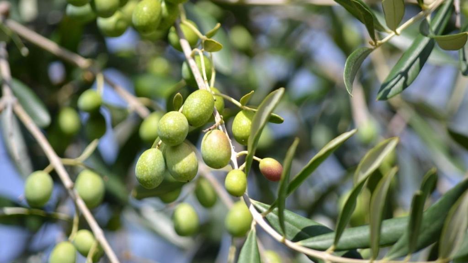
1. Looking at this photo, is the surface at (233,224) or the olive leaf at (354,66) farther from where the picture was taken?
the surface at (233,224)
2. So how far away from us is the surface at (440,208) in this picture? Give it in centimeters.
~44.2 centimeters
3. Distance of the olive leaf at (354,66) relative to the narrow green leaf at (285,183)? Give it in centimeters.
~8.9 centimeters
